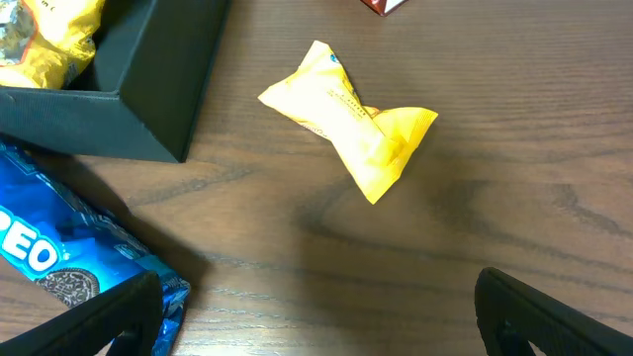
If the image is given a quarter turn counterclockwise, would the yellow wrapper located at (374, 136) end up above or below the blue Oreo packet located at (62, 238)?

above

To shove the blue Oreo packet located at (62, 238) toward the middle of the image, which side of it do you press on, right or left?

left

